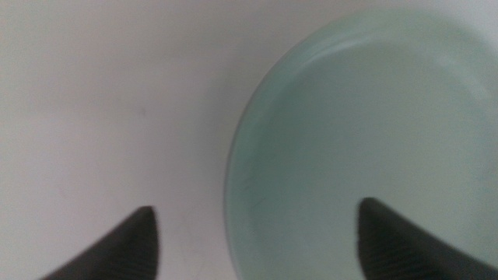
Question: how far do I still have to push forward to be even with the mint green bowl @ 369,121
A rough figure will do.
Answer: 4 inches

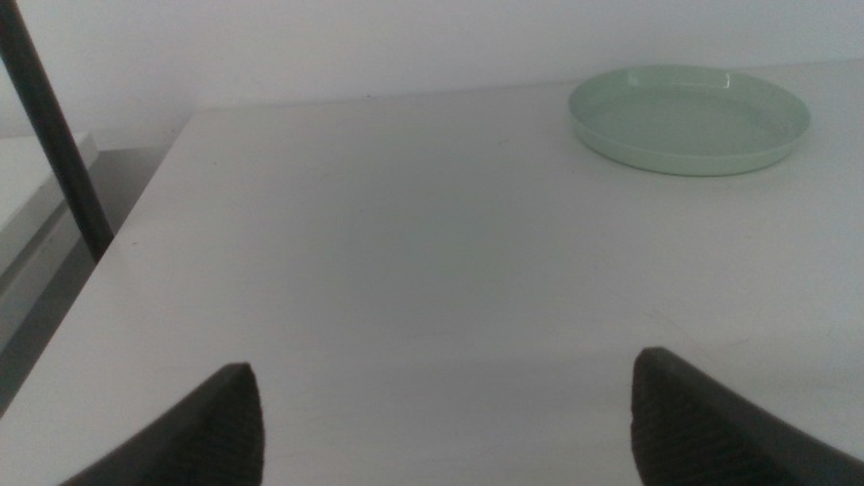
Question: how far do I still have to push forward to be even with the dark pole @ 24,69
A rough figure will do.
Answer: 10 inches

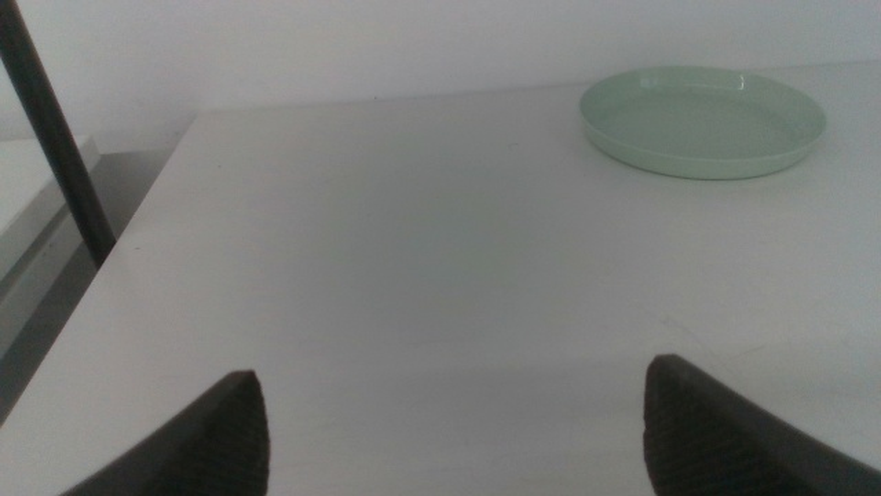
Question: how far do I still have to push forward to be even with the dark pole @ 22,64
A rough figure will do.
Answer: 10 inches

